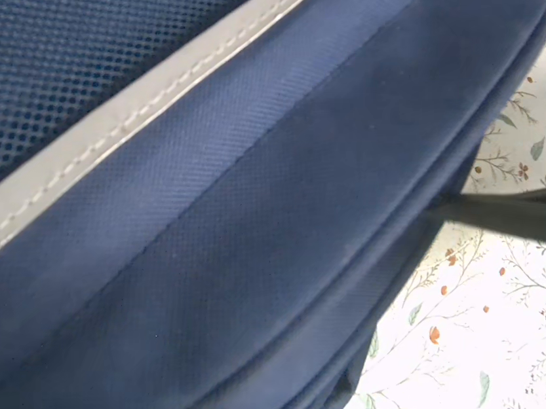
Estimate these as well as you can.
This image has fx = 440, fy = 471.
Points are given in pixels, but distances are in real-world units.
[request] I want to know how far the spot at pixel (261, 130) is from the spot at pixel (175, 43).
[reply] It's about 2.5 centimeters.
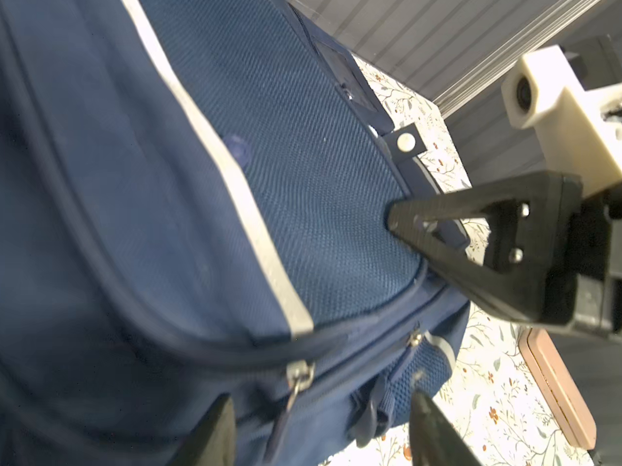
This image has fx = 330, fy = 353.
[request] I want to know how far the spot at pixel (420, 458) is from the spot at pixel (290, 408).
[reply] It's about 5.6 centimeters.
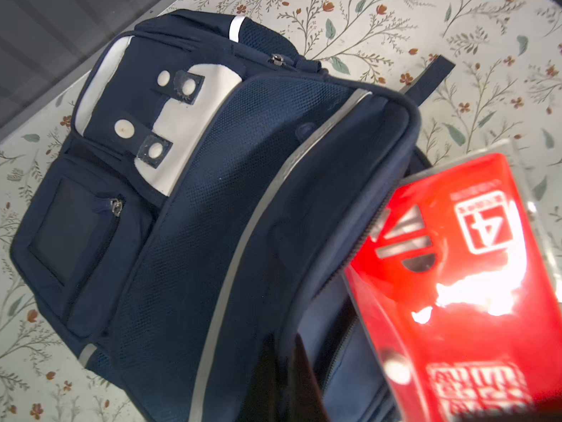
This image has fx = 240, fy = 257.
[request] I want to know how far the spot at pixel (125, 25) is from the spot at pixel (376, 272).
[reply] It's about 50.3 centimeters.
